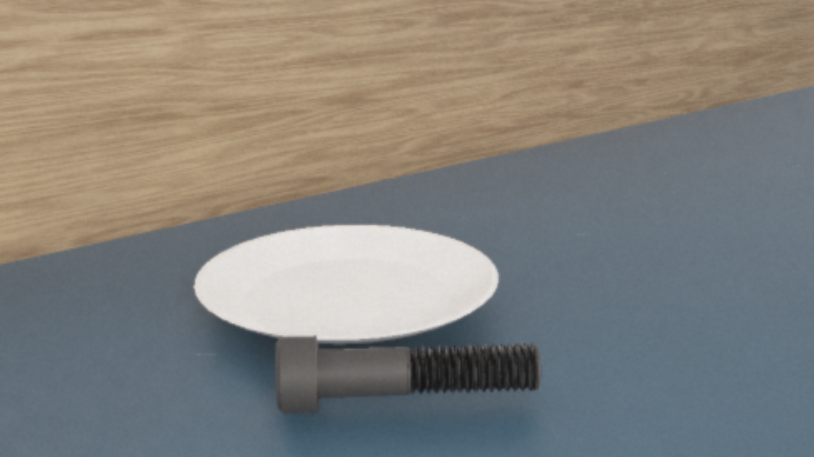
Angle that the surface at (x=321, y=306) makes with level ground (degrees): 0
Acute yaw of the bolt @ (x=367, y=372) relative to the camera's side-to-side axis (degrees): 4
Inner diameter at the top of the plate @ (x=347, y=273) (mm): 149
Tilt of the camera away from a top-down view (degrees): 71
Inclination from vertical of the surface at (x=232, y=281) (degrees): 61
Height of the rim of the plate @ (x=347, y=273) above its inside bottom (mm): 13
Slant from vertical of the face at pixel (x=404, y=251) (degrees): 62
